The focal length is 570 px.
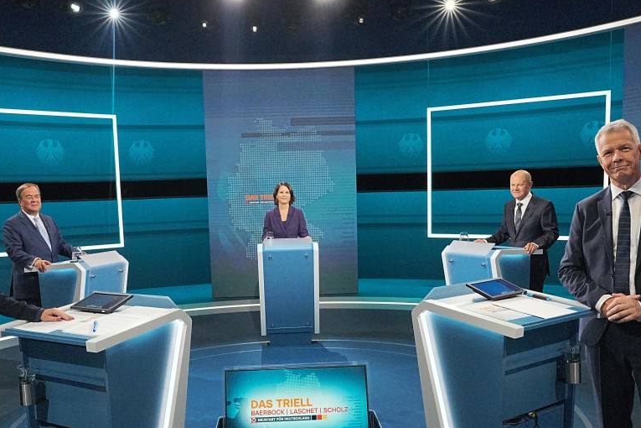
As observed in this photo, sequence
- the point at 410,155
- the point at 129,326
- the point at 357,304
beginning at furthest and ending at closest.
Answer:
the point at 410,155, the point at 357,304, the point at 129,326

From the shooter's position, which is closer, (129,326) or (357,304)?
(129,326)

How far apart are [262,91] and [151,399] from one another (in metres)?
6.58

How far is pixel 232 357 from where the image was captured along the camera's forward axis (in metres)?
5.30

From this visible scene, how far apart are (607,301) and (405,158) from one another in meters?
6.78

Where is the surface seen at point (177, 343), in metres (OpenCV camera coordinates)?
(-0.63, 0.57, 2.41)

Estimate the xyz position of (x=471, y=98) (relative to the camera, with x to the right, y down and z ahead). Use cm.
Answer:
(218, -165, 856)

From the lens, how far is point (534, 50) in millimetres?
8097

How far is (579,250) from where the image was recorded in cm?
259

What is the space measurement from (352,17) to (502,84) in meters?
2.37

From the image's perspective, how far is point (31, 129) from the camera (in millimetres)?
7734

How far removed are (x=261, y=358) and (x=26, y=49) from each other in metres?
4.91

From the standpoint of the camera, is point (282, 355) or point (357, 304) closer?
point (282, 355)

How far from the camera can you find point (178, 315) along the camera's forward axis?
7.91 ft

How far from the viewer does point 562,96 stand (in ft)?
25.9

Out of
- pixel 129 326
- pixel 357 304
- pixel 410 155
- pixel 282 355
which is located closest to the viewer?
pixel 129 326

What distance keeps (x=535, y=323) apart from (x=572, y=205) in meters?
6.50

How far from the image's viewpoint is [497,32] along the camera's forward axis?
775 centimetres

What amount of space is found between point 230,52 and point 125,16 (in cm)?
146

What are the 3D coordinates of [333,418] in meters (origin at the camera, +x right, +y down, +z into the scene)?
(0.08, 1.30, 3.50)

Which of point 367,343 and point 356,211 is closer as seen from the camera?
point 367,343

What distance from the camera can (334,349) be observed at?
5.48 metres

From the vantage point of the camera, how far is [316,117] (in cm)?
842
